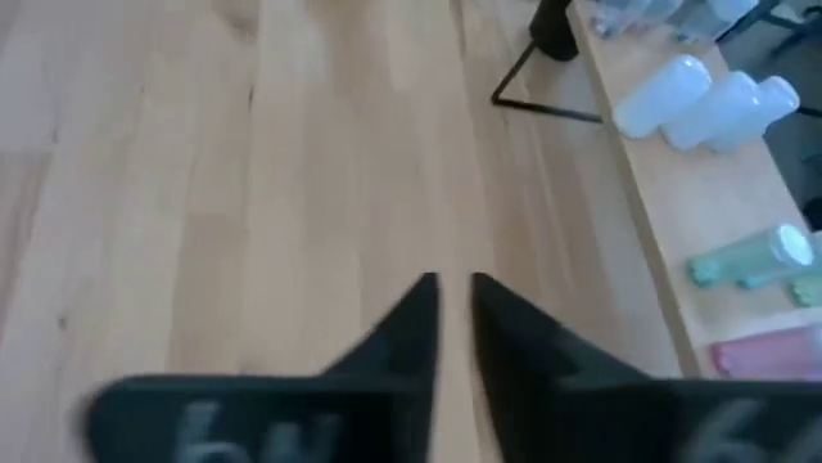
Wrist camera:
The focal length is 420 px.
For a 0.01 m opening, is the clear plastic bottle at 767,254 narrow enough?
no
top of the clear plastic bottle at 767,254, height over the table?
about 0.209 m
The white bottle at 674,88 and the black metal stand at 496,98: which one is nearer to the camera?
the white bottle
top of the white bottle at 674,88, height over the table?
about 0.212 m
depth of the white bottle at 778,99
about 0.327 m
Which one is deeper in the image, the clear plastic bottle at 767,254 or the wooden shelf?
the wooden shelf
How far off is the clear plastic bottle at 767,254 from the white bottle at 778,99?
about 0.163 m
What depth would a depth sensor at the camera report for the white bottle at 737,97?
about 0.304 m
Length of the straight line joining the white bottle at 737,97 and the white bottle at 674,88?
about 0.061 m
